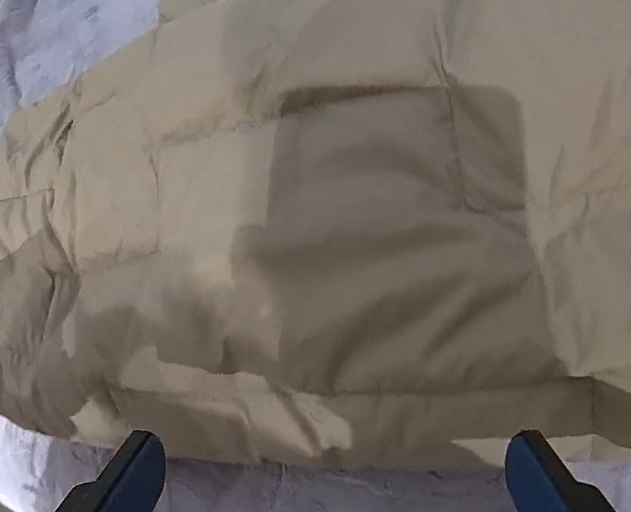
3D dist pixel (614,354) to pixel (97,118) - 311 mm
dist pixel (557,16) to pixel (444,463) - 204 mm
range to pixel (614,354) - 143 mm
pixel (161,93) z-depth - 245 mm
distance from camera to pixel (437,82) - 187 mm
depth at pixel (462,12) - 190 mm
range to pixel (557,16) - 176 mm
